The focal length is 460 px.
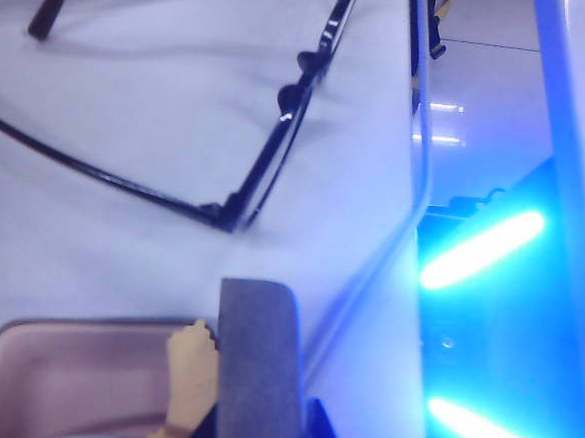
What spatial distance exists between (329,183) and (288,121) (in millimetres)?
34

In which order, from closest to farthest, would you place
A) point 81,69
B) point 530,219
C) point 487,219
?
point 81,69 < point 530,219 < point 487,219

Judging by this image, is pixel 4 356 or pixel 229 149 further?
pixel 229 149

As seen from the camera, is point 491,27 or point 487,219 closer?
point 487,219

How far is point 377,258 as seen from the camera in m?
0.198

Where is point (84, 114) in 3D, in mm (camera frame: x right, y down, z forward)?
(-87, -44, 197)

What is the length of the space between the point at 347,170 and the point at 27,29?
0.492 feet

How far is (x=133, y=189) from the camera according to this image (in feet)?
0.630

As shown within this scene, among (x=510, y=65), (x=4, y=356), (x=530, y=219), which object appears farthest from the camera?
(x=510, y=65)

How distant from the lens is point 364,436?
7.04 inches

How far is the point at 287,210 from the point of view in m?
0.198

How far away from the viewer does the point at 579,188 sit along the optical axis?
0.751 feet

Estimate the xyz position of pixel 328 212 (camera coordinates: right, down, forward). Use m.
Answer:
(0.016, -0.003, 0.201)

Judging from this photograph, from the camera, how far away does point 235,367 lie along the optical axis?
0.274 ft

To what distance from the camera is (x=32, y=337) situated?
0.565 feet

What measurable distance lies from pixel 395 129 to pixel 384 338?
9.6 centimetres

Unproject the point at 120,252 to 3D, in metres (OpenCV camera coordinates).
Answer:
(-0.068, 0.013, 0.185)

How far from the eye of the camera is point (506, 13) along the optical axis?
40.64 inches

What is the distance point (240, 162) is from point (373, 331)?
92 mm

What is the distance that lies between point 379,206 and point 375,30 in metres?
0.091

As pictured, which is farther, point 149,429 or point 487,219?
point 487,219

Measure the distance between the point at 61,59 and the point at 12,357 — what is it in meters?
0.122

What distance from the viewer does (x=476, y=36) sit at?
1006 mm
